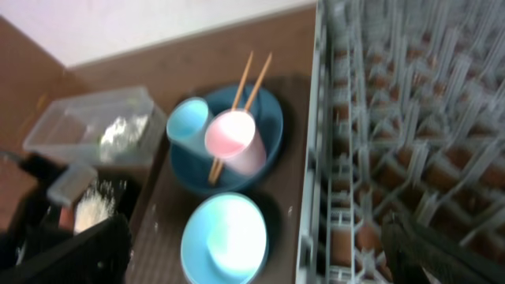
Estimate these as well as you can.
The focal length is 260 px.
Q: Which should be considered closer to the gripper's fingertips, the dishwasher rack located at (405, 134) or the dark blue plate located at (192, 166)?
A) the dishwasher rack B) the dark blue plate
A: A
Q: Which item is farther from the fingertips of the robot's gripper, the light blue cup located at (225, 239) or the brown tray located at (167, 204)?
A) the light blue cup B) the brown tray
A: B
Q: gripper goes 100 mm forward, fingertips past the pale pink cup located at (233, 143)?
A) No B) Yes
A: A
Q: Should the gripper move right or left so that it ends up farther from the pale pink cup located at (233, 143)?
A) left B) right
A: B
